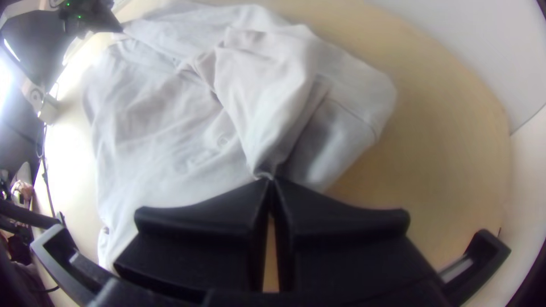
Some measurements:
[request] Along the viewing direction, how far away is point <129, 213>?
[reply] Estimated at 172mm.
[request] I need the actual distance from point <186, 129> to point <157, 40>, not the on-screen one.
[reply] Approximately 198mm.
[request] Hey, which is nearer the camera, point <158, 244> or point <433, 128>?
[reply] It's point <158, 244>.
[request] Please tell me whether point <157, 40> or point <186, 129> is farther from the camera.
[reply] Point <157, 40>.
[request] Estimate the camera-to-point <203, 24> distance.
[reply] 265mm from the camera.
